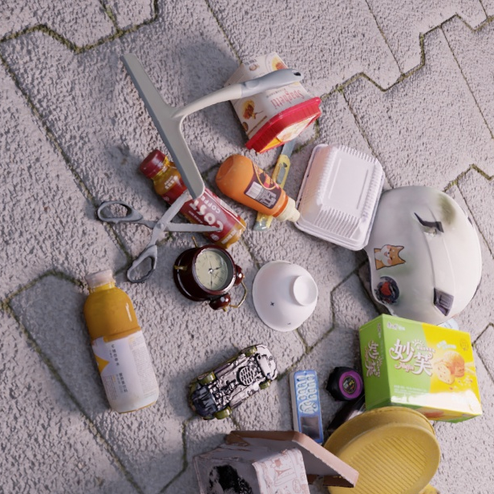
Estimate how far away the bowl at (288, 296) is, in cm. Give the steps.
Endpoints: (283, 260), (283, 332)
Physical size: about 11.4 cm
Size in pixels = 332 - 260 = 72 px
Focal length: about 740 px
Depth = focal length * physical size / size in pixels = 740 * 11.4 / 72 = 117.2 cm
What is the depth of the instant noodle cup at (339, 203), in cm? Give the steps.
Endpoints: (353, 148), (326, 241)
Physical size: about 16.4 cm
Size in pixels = sqrt((353 - 326)^2 + (241 - 148)^2) = 97 px
Depth = focal length * physical size / size in pixels = 740 * 16.4 / 97 = 125.1 cm
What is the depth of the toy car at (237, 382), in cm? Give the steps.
Endpoints: (190, 408), (273, 357)
Physical size: about 14.5 cm
Size in pixels = sqrt((273 - 190)^2 + (408 - 357)^2) = 97 px
Depth = focal length * physical size / size in pixels = 740 * 14.5 / 97 = 110.6 cm
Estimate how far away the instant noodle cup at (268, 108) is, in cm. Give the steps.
Endpoints: (257, 56), (291, 140)
Physical size: about 14.4 cm
Size in pixels = sqrt((291 - 257)^2 + (140 - 56)^2) = 91 px
Depth = focal length * physical size / size in pixels = 740 * 14.4 / 91 = 117.1 cm
